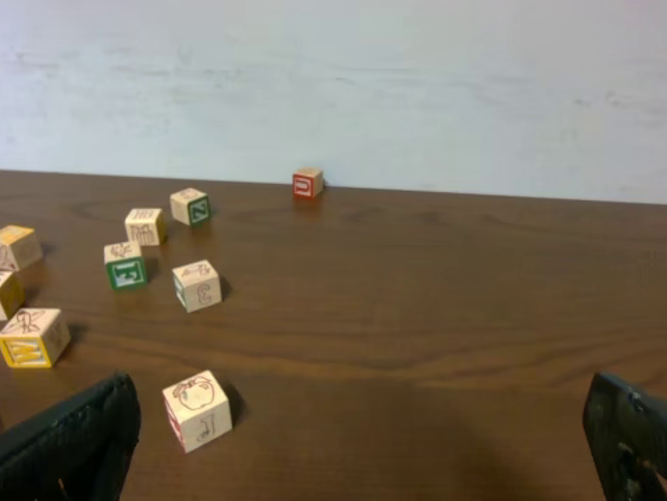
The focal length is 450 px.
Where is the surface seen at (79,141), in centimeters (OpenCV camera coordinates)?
(-33.7, -14.5, 61.3)

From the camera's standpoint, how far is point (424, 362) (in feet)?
1.109

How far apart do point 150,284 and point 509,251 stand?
36.3cm

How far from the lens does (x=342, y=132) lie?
22.93 inches

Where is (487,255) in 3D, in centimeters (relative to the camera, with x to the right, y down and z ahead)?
(16.3, 0.5, 47.1)

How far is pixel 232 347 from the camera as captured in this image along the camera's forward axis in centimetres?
34.9

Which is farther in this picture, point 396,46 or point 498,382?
point 396,46

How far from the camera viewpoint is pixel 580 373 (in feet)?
1.082

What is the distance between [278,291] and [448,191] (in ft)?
1.019

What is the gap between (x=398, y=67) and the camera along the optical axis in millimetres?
538

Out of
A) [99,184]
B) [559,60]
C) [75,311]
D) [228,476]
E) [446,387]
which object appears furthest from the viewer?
[99,184]

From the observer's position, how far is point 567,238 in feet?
1.669

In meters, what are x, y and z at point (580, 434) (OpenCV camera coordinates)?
(0.160, 0.120, 0.284)

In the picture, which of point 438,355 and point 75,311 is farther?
point 75,311

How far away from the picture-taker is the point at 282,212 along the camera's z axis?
54.8 centimetres

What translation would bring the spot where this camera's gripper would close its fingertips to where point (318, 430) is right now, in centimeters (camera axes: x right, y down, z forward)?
(-1.3, 8.0, 19.2)

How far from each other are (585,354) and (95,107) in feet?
2.032

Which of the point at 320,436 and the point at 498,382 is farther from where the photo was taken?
the point at 498,382

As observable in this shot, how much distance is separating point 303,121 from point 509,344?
37.3cm

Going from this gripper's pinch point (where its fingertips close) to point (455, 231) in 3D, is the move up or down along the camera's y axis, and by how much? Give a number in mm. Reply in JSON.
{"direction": "up", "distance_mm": 56}

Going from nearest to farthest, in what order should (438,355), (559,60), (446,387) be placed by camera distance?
1. (446,387)
2. (438,355)
3. (559,60)

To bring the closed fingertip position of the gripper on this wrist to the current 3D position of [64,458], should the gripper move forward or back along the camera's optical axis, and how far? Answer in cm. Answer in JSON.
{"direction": "back", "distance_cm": 2.0}

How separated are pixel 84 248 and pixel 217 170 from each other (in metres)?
0.208

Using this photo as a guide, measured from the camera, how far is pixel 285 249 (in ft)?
1.556

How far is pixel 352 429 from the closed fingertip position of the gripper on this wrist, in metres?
0.208

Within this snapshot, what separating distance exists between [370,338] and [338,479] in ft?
0.398

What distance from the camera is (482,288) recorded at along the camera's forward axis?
421 mm
